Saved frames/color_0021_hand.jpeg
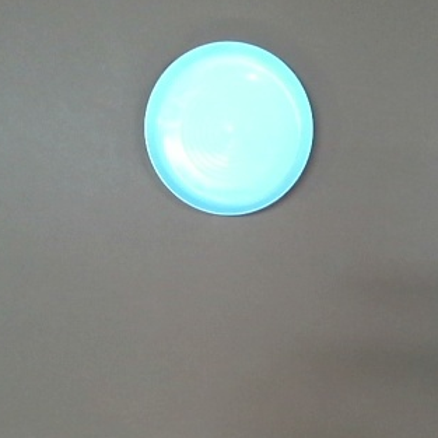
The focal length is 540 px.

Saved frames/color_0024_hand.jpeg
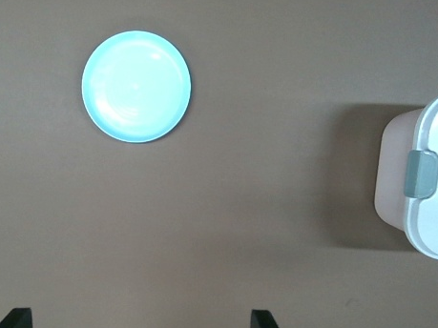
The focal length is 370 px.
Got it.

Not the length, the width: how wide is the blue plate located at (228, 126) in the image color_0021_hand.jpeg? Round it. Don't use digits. nineteen centimetres
